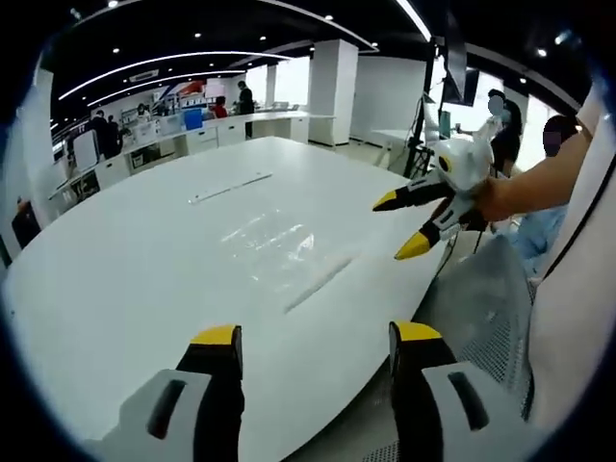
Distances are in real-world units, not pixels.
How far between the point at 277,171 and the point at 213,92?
5.780 metres

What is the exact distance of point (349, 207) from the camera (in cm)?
53.1

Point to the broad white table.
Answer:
(124, 261)

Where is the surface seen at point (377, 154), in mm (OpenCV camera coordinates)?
(1381, -1649, 4010)

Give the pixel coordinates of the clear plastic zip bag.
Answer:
(279, 241)

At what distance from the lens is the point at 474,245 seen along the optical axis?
30.01 inches

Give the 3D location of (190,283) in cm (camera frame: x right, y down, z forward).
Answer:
(-20.7, 8.7, 29.1)

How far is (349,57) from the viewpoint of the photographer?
321.5cm

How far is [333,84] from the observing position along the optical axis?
11.305ft

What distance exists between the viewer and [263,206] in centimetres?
50.2

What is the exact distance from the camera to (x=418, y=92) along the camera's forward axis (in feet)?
10.752

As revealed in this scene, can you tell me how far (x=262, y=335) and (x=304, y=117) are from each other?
131.78 inches

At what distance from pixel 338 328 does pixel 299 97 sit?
5.669m

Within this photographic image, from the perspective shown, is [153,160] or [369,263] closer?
[369,263]

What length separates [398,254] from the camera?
0.254 meters

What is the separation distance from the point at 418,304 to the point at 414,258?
0.117 metres

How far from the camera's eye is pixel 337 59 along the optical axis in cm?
308.9

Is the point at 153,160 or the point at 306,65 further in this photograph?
the point at 306,65

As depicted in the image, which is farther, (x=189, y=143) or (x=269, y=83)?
(x=269, y=83)
